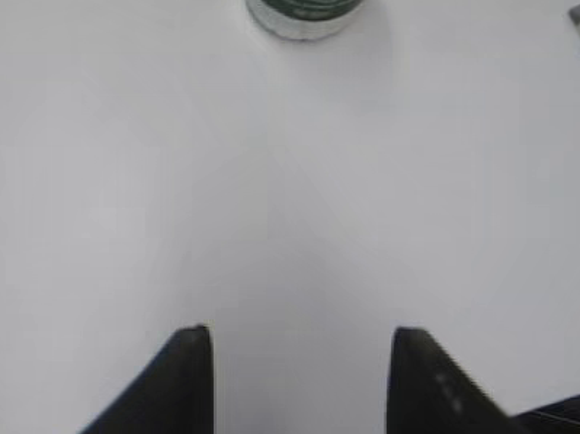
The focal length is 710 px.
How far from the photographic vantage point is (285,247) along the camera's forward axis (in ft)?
1.087

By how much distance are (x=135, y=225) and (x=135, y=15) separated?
0.104m

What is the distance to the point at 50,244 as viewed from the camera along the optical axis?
31.9 cm

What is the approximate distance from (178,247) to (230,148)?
53 mm

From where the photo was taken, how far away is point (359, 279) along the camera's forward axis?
0.333m

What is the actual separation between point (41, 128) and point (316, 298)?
148 mm

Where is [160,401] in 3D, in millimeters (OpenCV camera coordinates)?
(-17, 24, 92)

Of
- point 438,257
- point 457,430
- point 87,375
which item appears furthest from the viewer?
point 438,257

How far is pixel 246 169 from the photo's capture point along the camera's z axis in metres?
0.336

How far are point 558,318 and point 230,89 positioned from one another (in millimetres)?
190

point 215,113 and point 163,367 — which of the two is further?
point 215,113

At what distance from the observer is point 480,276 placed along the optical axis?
34.0cm

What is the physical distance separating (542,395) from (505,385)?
0.018 meters

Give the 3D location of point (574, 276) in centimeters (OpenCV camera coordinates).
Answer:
(13.6, 2.8, 34.5)

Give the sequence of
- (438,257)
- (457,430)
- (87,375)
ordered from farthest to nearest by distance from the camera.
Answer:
(438,257) → (87,375) → (457,430)

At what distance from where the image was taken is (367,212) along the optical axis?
1.112 feet

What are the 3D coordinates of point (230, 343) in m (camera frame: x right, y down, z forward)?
(-0.027, 0.056, 0.320)

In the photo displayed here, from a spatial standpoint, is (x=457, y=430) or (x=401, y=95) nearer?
(x=457, y=430)

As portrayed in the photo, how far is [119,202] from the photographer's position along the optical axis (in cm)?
32.6

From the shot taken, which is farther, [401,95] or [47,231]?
[401,95]

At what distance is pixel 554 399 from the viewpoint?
0.334 meters

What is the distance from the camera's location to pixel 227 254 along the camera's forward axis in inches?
12.88

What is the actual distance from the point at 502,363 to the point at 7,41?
274mm
